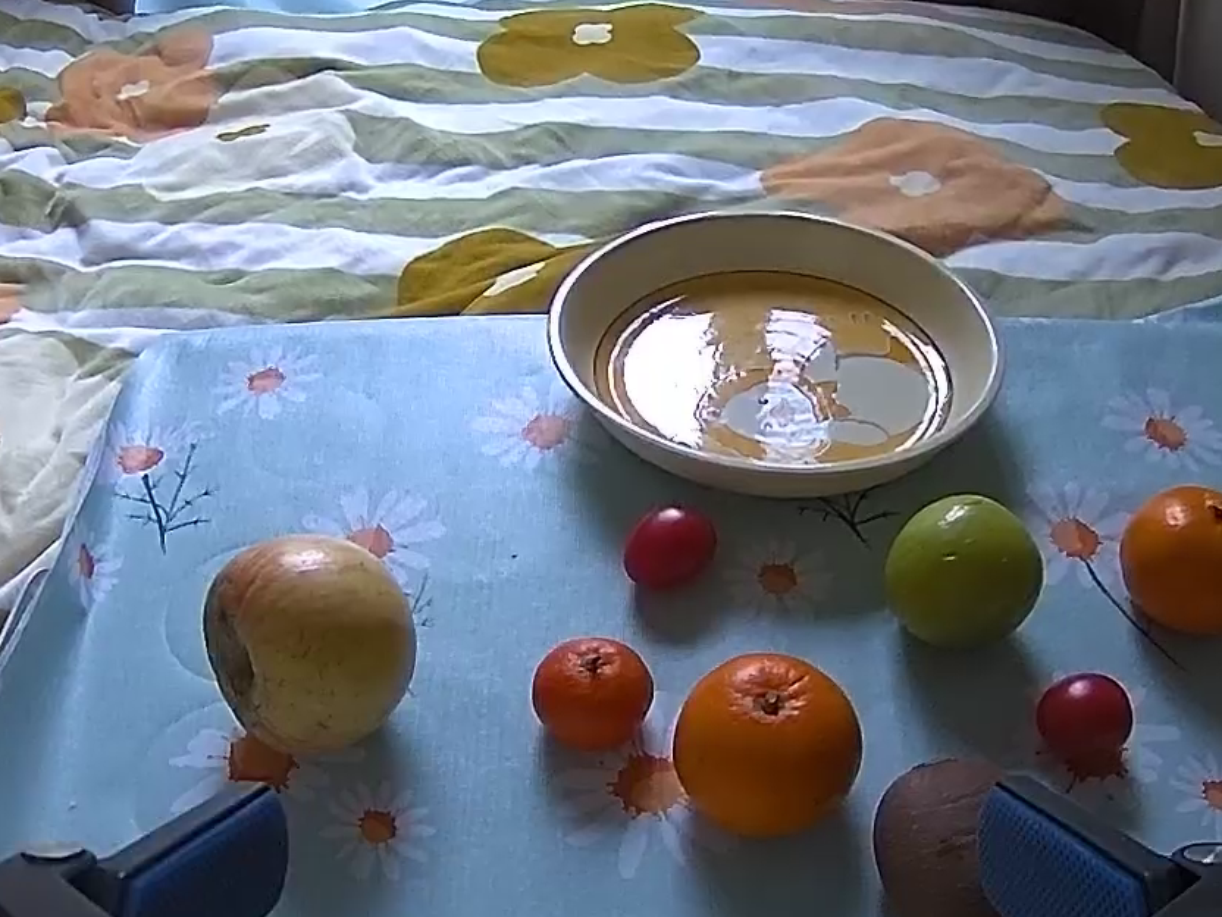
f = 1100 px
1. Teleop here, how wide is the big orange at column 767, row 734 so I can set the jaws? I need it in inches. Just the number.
2.1
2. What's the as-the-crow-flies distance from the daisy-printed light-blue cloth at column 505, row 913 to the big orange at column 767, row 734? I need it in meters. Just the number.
0.095
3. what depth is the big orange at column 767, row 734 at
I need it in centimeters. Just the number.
31.1
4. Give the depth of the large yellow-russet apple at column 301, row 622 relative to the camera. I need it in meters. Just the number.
0.318
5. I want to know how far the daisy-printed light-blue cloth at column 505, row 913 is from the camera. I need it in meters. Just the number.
0.315
